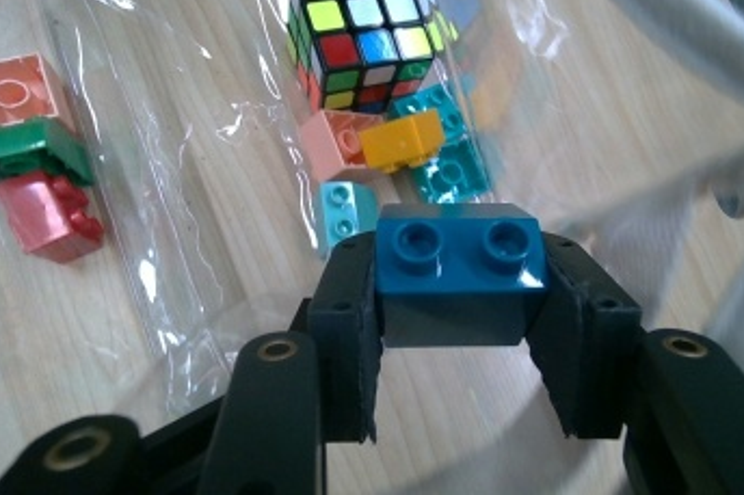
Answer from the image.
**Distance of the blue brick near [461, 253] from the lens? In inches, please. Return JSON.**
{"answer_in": 3.3}

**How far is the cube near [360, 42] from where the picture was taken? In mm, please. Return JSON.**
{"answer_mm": 213}

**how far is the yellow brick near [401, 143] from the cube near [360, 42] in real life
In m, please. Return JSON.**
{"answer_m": 0.049}

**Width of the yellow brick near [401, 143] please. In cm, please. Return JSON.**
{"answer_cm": 2.3}

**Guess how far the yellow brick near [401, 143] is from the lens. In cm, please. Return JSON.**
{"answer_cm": 22.6}

